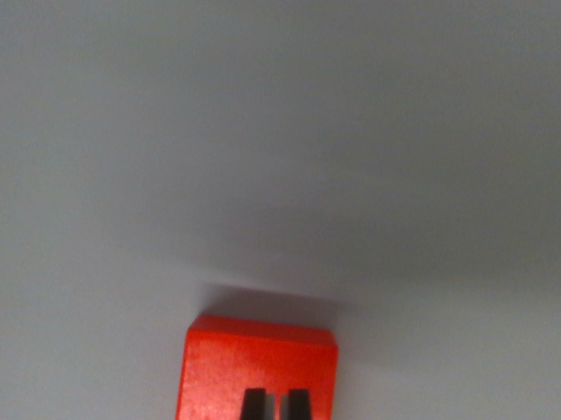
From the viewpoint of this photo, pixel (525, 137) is 19.0 cm away.
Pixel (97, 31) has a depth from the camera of 18.9 cm.
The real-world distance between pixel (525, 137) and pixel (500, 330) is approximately 6.2 cm.
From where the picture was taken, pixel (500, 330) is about 19.2 cm away.
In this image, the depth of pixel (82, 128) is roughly 19.0 cm.
